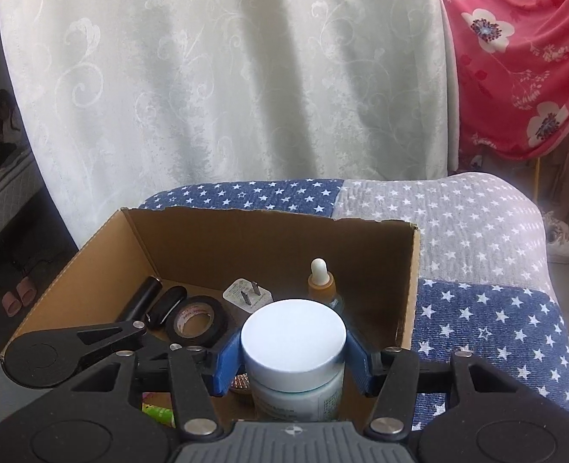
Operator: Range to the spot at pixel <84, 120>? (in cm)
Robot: It's about 39.5 cm away.
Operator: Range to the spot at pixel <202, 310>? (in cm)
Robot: It's about 31.3 cm away.
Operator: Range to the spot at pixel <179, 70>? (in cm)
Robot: It's about 50.0 cm away.
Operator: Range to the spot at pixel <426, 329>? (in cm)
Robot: It's about 25.9 cm away.
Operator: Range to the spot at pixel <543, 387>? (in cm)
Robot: It's about 17.8 cm away.
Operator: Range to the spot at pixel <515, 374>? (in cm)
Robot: It's about 19.6 cm away.
